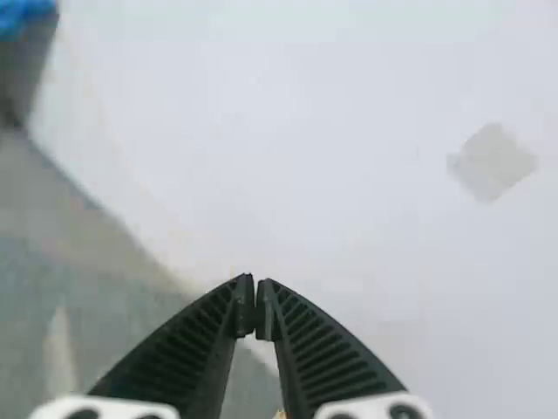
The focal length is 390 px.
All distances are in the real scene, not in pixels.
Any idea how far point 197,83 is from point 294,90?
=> roughly 11.6 centimeters
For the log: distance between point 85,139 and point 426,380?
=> roughly 52.0 centimeters
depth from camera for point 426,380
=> roughly 45.3 centimeters
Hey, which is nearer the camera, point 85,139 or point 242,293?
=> point 242,293
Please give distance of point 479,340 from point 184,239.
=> roughly 36.6 centimeters
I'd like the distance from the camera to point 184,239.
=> roughly 51.6 centimeters
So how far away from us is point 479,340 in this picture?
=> roughly 41.4 centimeters
